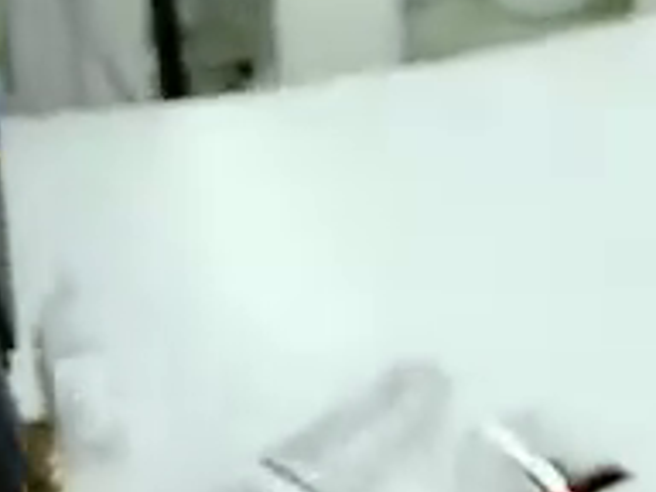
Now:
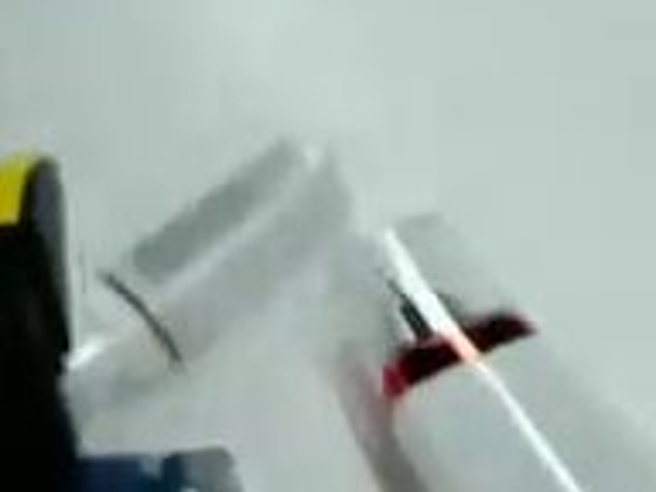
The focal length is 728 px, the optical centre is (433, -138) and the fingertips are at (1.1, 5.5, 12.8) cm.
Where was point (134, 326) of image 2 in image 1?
out of view
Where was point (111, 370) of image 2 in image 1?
out of view
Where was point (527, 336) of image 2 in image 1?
[627, 481]
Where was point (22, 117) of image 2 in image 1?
[126, 328]
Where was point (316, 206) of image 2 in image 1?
[433, 403]
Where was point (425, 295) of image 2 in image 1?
[536, 461]
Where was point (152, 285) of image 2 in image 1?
[304, 466]
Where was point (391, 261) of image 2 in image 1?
[501, 438]
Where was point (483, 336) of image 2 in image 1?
[587, 485]
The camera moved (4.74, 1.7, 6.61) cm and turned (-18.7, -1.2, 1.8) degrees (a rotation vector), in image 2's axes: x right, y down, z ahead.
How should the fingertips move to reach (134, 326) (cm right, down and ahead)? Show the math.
Same point in image 1: out of view, so can't triangulate
Depth: about 14.8 cm
Right of the camera: about -7.7 cm
Down from the camera: about 12.0 cm
Offset = (right, down, depth) - fingertips = (-7.7, 12.0, 14.8) - (1.1, 5.5, 12.8) = (-8.8, 6.5, 2.0) cm
Between the fingers? no
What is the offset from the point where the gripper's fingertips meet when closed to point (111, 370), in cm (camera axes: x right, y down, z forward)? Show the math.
Same point in image 1: out of view, so can't triangulate
Depth: about 14.1 cm
Right of the camera: about -8.4 cm
Down from the camera: about 13.2 cm
Offset = (right, down, depth) - fingertips = (-8.4, 13.2, 14.1) - (1.1, 5.5, 12.8) = (-9.5, 7.7, 1.3) cm
Between the fingers? no
